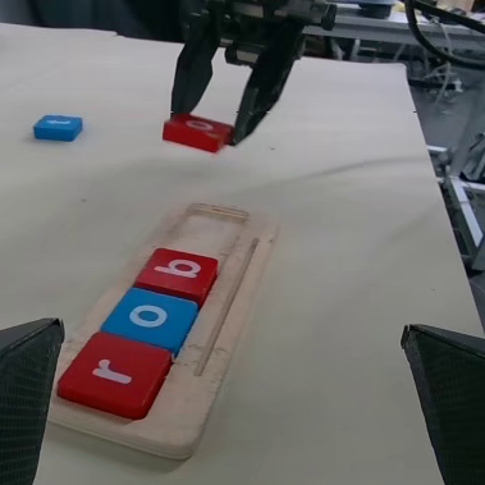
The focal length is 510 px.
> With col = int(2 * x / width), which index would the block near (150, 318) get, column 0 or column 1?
Column 0
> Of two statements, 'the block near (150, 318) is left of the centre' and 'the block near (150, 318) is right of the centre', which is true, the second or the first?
The first
